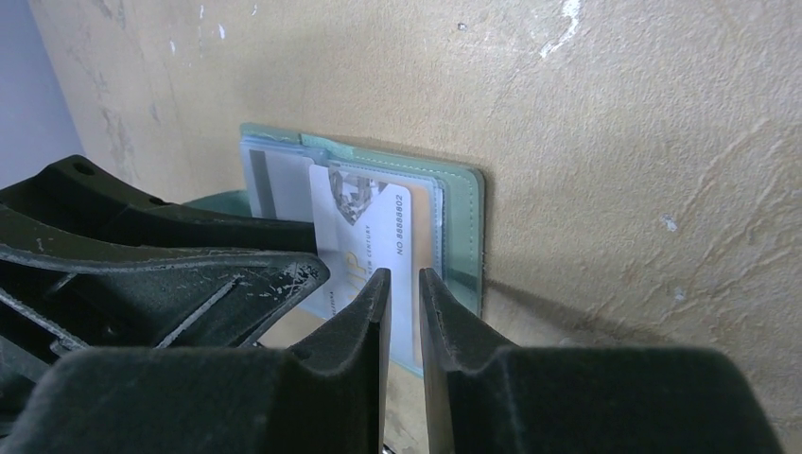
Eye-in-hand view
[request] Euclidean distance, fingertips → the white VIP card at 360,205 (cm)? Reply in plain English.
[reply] The white VIP card at 360,205 sits 3.5 cm from the gripper's fingertips.
